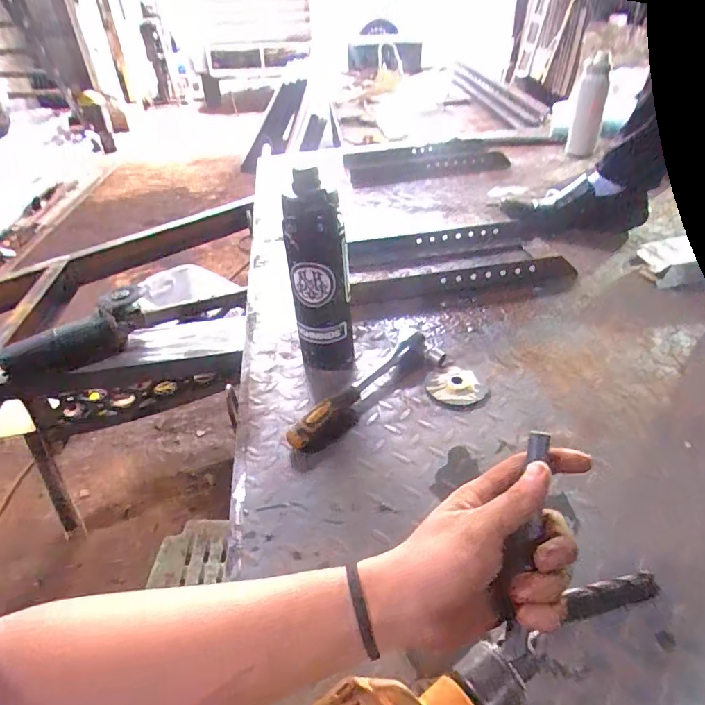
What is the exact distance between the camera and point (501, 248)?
94.0 centimetres

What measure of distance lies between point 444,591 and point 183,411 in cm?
207.4

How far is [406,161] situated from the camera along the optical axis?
1.447 metres

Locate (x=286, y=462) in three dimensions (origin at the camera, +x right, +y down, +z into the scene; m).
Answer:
(-0.074, 0.124, 0.531)

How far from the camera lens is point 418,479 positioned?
50.2cm

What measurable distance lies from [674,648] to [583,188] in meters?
0.840

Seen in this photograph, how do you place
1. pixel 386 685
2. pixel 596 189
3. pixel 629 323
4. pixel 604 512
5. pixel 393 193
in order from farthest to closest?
pixel 393 193 → pixel 596 189 → pixel 629 323 → pixel 604 512 → pixel 386 685

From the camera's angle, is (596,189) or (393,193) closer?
(596,189)

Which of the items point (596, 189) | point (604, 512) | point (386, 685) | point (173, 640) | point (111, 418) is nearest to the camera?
point (173, 640)

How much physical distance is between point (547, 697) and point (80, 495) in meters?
1.815

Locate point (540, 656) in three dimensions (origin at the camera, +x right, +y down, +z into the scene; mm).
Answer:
(147, 236, 366)

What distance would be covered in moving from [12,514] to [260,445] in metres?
1.822

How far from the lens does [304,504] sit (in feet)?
1.583

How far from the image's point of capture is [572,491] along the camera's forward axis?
476mm

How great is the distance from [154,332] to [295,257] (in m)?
0.472

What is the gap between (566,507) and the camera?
0.466m

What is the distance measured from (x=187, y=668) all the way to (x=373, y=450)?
0.294m

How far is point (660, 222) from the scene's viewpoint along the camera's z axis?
1013 mm

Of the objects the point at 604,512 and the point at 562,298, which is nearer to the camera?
the point at 604,512

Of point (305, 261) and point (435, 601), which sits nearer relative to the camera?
point (435, 601)

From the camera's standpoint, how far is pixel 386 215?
3.793 ft

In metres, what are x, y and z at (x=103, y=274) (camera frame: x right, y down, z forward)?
(-0.707, -0.221, 1.330)

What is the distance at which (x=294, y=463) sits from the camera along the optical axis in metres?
0.529
